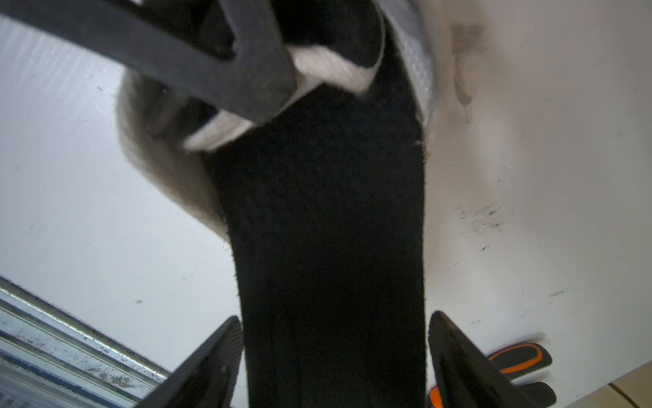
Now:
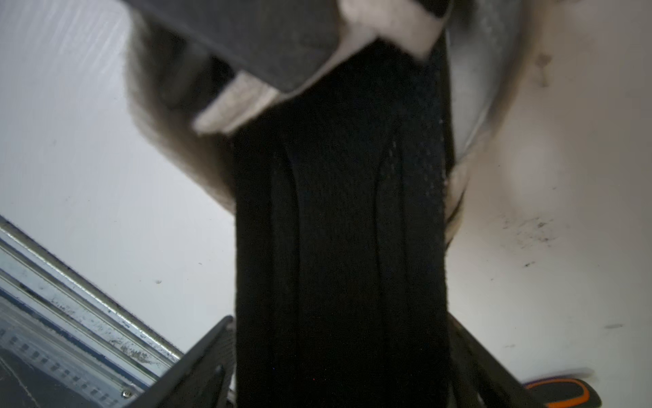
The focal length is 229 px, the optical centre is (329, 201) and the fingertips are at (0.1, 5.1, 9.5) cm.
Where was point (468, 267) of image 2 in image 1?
[436, 256]
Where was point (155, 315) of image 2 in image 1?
[137, 335]
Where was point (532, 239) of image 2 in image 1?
[485, 225]
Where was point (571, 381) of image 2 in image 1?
[528, 346]
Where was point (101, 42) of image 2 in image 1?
[69, 66]
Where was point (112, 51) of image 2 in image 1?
[80, 75]
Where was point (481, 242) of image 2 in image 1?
[444, 232]
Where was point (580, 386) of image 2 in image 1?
[535, 349]
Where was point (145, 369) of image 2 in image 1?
[128, 394]
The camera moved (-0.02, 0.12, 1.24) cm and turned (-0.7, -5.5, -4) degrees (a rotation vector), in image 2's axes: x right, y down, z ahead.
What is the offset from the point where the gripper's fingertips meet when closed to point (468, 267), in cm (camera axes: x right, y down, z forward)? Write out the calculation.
In image 1: (436, 256)
Lens distortion: small
Without the rotation = (436, 256) rotated by (0.7, 5.5, 4) degrees = (459, 264)
Disparity in x = 459 - 468 = -9 px, too small to triangulate
Depth by eye: about 17.1 cm
Right of the camera: about 10.4 cm
Down from the camera: about 4.6 cm
From the fingertips = (right, down, depth) - fingertips = (10.4, 4.6, 17.1) - (0.1, 5.1, 9.5) = (10.3, -0.5, 7.6) cm
Would the fingertips close on that exact spot? no
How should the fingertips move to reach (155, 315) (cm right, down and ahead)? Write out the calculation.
In image 1: (137, 335)
Lens distortion: small
Without the rotation = (137, 335) rotated by (0.7, 5.5, 4) degrees = (165, 310)
Disparity in x = 165 - 155 = 10 px
Pixels from centre = 165 - 329 = -164 px
Depth = (focal length * move right - pixels from centre * move ahead) / disparity = (229 * (-0.02) - (-164) * 1.24) / 10 = (-4.58 - (-203.36)) / 10 = 198.78 / 10 = 19.9 cm
Right of the camera: about -15.2 cm
Down from the camera: about 9.2 cm
From the fingertips = (right, down, depth) - fingertips = (-15.2, 9.2, 19.9) - (0.1, 5.1, 9.5) = (-15.3, 4.1, 10.4) cm
Would the fingertips close on that exact spot? no
